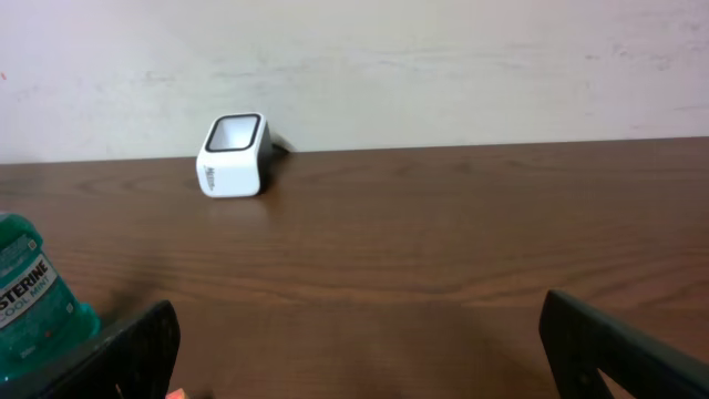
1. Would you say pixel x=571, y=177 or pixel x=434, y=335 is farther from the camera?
Pixel x=571, y=177
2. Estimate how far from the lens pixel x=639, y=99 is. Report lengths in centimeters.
About 51.8 centimetres
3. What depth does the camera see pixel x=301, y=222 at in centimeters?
About 43.5 centimetres
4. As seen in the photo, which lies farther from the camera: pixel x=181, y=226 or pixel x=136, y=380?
Pixel x=181, y=226
